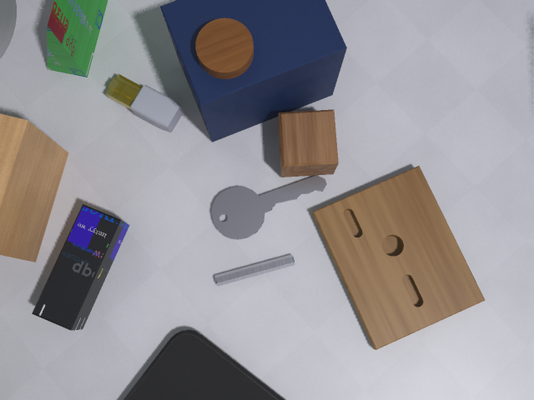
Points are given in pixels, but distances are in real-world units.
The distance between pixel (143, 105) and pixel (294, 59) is 84 millimetres.
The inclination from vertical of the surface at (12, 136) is 90 degrees.
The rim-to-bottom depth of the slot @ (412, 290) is 5 millimetres.
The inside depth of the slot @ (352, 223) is 5 millimetres.
